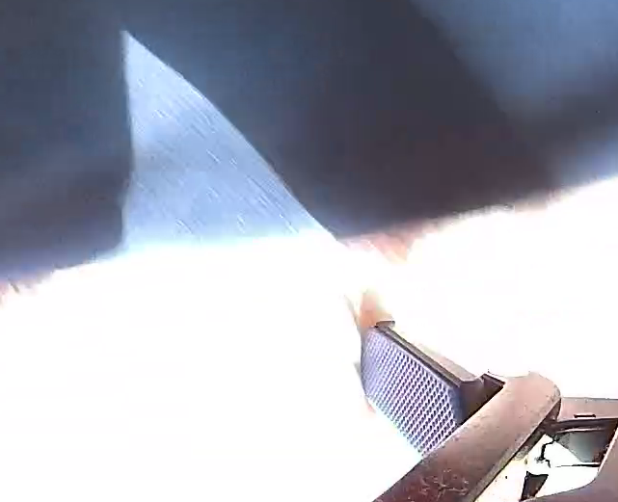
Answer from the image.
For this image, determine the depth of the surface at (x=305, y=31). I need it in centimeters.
16.5 cm
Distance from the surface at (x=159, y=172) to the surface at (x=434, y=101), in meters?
0.068 m
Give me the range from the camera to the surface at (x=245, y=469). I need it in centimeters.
17.4 cm
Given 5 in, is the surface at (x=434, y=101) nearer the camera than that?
no
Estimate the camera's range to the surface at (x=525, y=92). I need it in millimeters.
156 mm
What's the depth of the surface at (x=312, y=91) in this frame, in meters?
0.166 m
